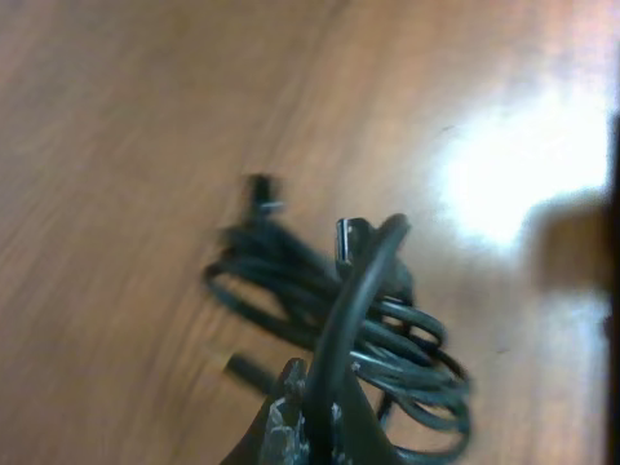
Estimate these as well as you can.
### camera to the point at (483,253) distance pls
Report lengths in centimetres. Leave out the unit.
36.8

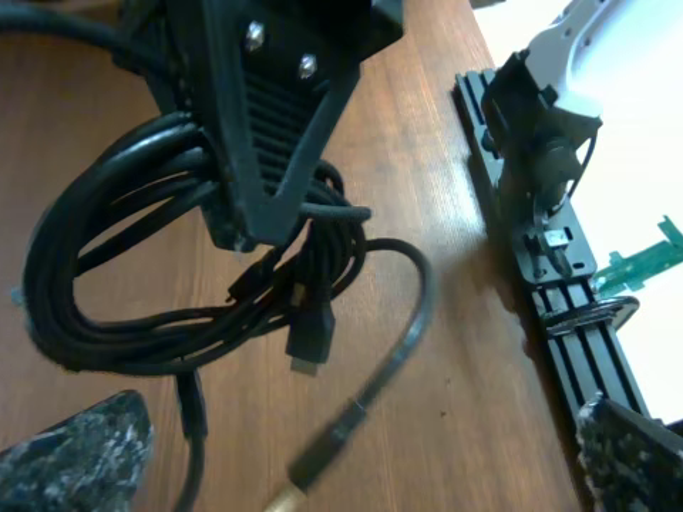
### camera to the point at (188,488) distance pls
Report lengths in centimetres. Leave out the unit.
39.7

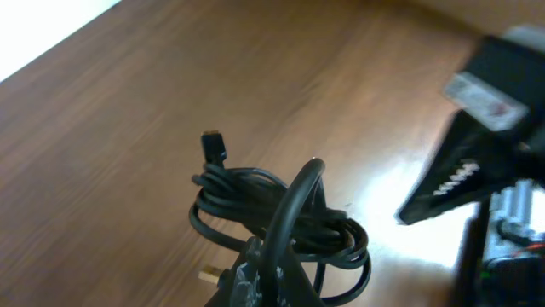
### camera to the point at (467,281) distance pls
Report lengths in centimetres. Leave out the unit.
37.4

